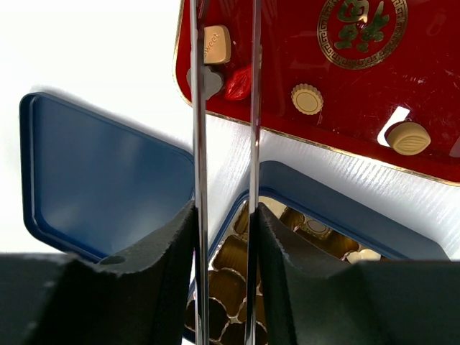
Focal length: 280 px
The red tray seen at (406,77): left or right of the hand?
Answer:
right
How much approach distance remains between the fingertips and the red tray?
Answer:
8.9 cm
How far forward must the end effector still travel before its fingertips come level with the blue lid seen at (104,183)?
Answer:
9.5 cm
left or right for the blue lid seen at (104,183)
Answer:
left
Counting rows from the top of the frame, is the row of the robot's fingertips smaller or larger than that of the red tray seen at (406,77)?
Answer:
larger
